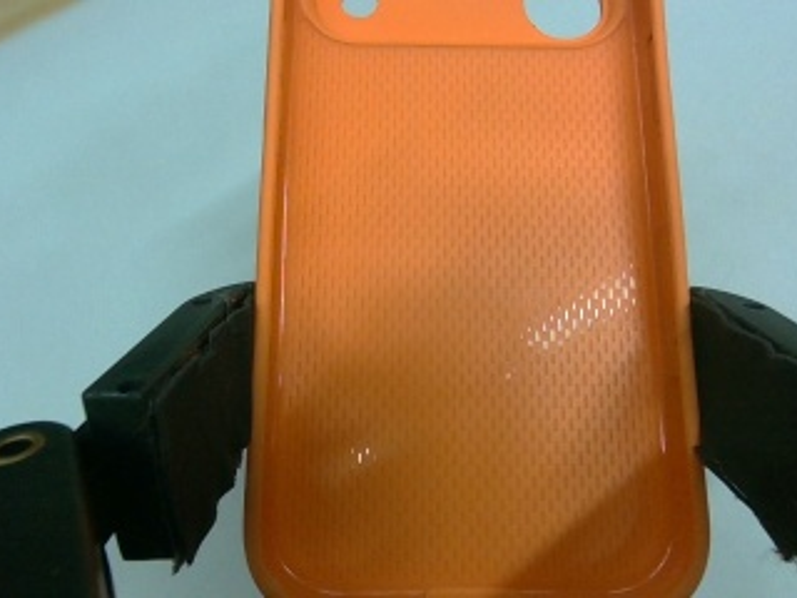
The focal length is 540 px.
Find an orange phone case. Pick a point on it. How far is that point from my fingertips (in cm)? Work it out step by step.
Where the fingertips would meet: at (464, 335), depth ≈ 11.4 cm
Orange phone case: at (474, 467), depth ≈ 8.7 cm
Ahead = object depth - fingertip depth = 8.7 - 11.4 = -2.7 cm
Right of the fingertips ≈ -0.1 cm
Down from the fingertips ≈ 1.9 cm
Distance = sqrt(ahead^2 + right^2 + down^2) = sqrt((-2.7)^2 + (-0.1)^2 + 1.9^2) = 3.3 cm
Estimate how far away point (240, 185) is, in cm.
22.1
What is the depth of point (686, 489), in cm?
8.4
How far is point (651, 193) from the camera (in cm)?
9.3
